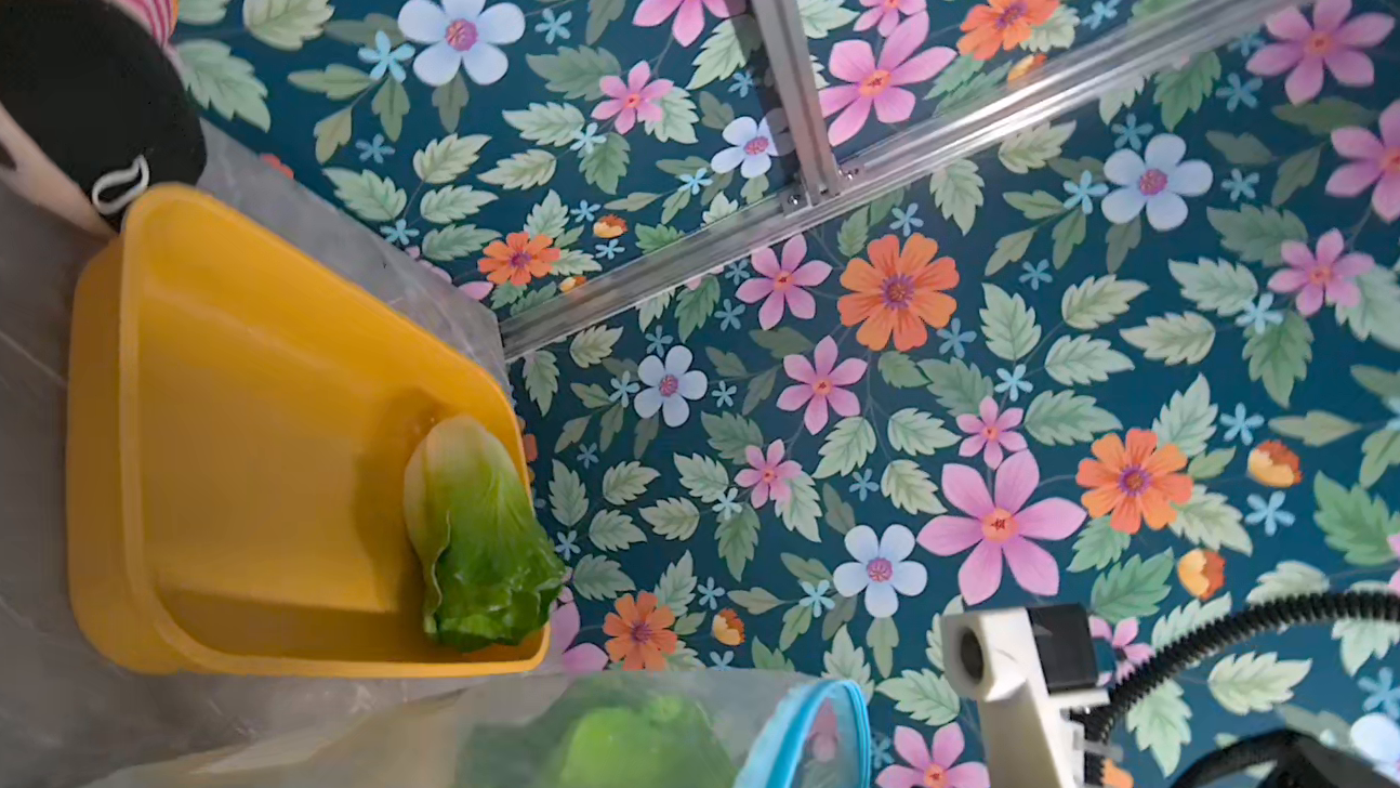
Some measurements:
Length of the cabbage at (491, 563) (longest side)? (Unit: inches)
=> about 6.8 in
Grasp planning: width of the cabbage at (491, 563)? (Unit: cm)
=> about 9.3 cm
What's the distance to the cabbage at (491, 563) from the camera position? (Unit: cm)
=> about 52.5 cm
